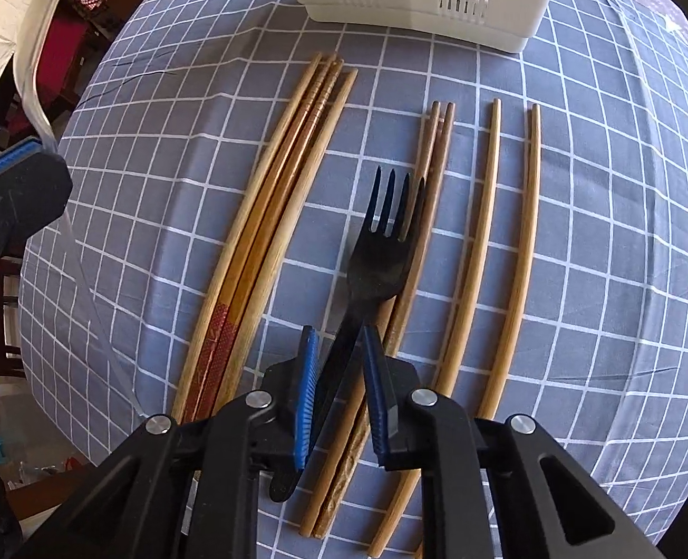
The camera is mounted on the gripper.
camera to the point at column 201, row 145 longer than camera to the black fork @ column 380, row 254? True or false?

True.

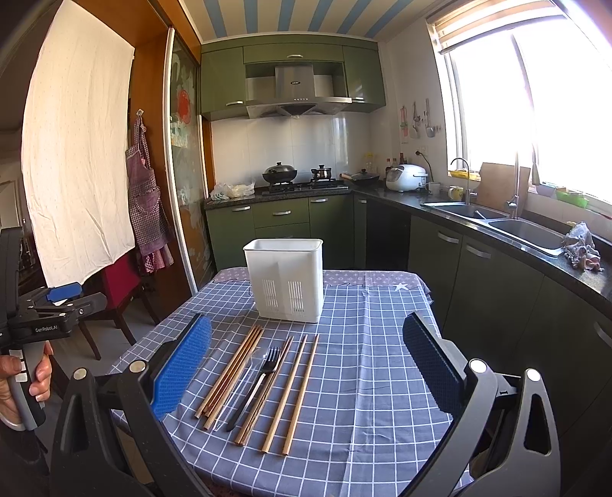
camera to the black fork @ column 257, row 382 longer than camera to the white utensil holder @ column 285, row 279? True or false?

False.

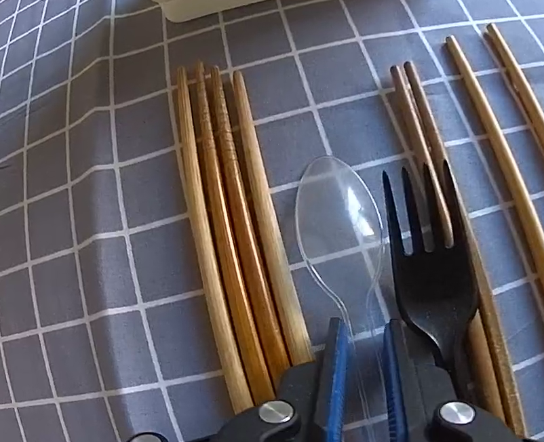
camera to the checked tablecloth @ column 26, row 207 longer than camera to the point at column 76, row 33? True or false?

False.

